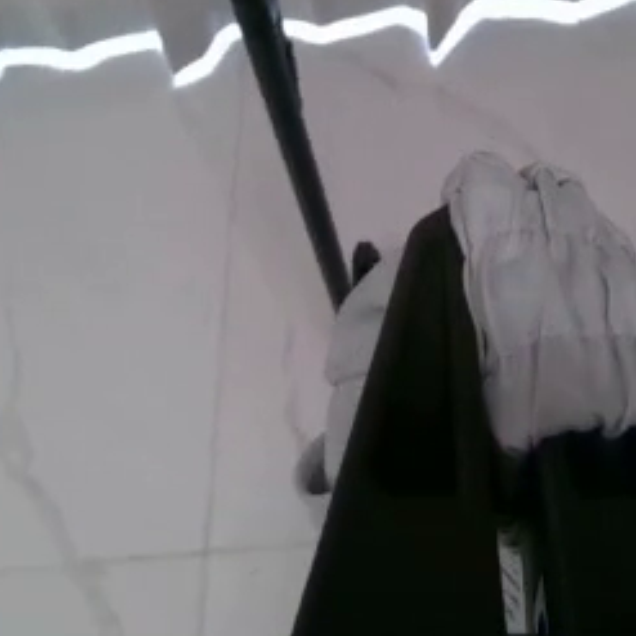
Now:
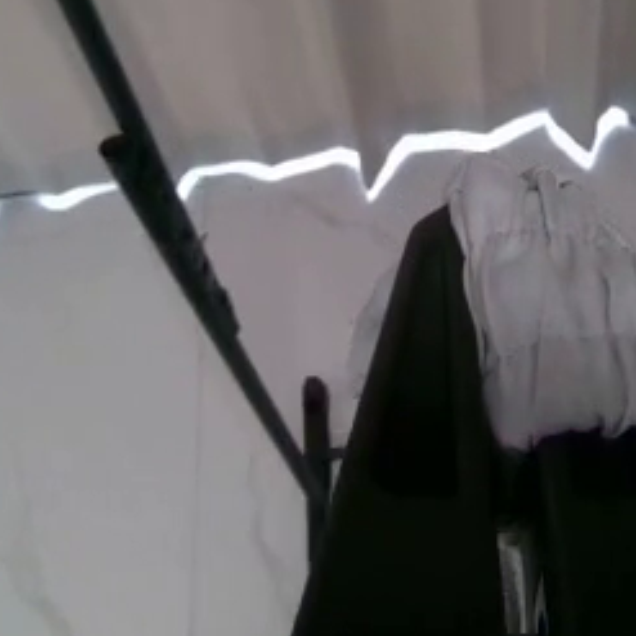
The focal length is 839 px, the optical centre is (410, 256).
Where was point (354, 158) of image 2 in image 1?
[418, 18]
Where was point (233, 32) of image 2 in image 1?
out of view
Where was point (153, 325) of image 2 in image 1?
[178, 186]
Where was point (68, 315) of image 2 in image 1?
[80, 171]
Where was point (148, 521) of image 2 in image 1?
[161, 399]
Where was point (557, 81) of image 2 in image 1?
out of view
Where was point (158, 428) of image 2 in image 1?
[178, 297]
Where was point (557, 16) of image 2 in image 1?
out of view
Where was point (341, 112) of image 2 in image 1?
out of view
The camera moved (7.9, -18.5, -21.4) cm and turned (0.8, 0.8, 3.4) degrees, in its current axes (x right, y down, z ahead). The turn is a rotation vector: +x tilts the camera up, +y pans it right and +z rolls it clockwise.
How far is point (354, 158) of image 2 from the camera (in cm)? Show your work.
In image 1: (418, 18)
Lens distortion: small
Corrected for the turn = (418, 18) rotated by (-0.8, -0.8, -3.4) degrees = (393, 31)
Disparity in y = 31 − 158 = -127 px
Pixels from centre = 31 − 256 = -225 px
Depth = (focal length × move down − pixels from centre × move ahead) / disparity = (839 × (-18.5) − (-225) × (-21.4)) / (-127) = (-15521.5 − 4815) / (-127) = -20336.5 / (-127) = 160.1 cm
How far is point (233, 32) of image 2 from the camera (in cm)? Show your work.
In image 1: out of view, so can't triangulate
Estimated depth ≈ 138.6 cm
